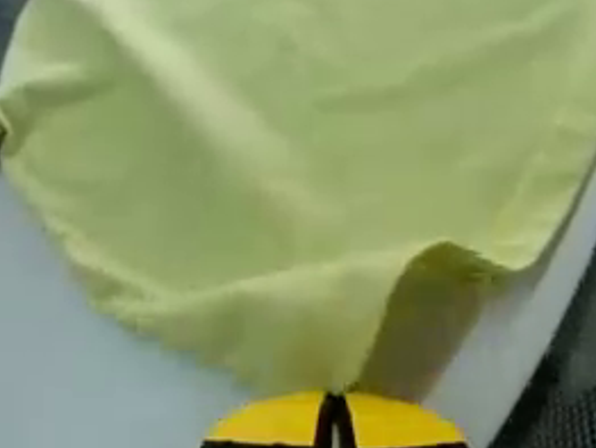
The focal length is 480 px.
**From the camera's point of view, is point (387, 342) more than 18 centimetres away?**
no

**How far do you reckon point (71, 437) is from point (424, 44)? Answer in centimetres. A rough figure will do. Say it as you would aloud.**
twenty-one centimetres

**I want to know how far point (14, 408) is from point (522, 130). Answer in centimetres. A rough figure will do. Say it as you would aloud.**
twenty-two centimetres

**Estimate the camera's range to point (467, 419). Answer in centimetres. A rough figure will do. Say it as you would aloud.**
thirteen centimetres

